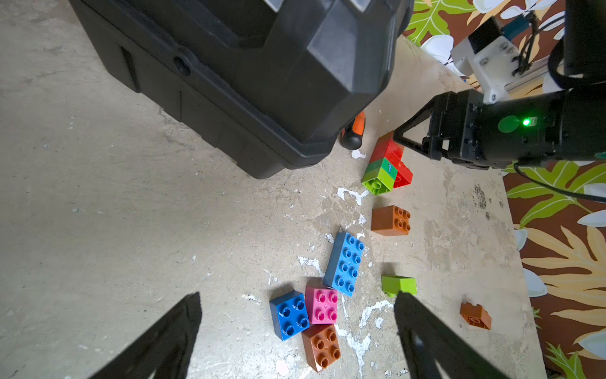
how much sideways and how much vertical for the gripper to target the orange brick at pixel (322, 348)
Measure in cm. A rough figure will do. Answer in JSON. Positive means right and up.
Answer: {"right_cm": 2, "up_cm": -15}
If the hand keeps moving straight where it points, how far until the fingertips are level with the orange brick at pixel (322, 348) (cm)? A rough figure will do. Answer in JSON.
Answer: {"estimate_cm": 6}
